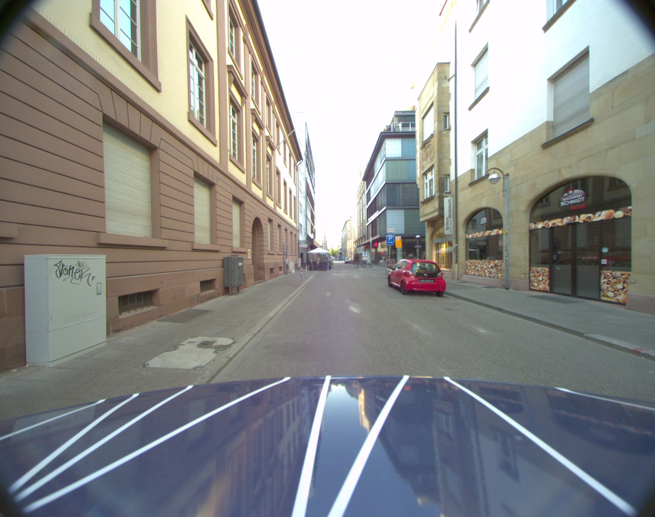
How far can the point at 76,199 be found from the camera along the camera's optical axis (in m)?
3.71

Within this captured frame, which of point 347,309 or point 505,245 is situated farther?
point 505,245

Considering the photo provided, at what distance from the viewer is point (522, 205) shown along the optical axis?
8.61 m

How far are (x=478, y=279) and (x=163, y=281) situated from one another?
42.5 feet

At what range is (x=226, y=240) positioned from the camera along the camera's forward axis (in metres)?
8.93

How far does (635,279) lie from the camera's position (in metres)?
5.43

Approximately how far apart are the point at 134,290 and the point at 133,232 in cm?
133

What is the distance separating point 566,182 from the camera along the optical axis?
6.97m

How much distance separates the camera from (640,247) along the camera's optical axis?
5.33 meters

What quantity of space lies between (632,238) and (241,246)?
41.0 feet

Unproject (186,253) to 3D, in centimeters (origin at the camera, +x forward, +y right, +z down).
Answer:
(652, -403, -22)

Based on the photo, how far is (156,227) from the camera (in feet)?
17.9

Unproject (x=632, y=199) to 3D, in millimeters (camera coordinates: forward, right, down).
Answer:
(5441, 7177, -1453)

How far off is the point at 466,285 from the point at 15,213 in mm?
14441

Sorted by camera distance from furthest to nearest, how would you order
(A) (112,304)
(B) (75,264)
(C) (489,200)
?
(C) (489,200), (A) (112,304), (B) (75,264)

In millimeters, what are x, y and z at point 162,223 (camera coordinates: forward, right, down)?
(5592, -4055, -906)

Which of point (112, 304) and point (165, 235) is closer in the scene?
point (112, 304)

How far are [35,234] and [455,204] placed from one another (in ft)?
51.0

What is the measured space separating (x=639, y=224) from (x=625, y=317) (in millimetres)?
2199

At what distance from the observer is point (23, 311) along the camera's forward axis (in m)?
2.93

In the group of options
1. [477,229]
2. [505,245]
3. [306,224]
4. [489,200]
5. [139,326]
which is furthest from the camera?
[306,224]

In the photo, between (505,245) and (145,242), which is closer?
(145,242)

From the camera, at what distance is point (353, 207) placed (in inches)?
2893
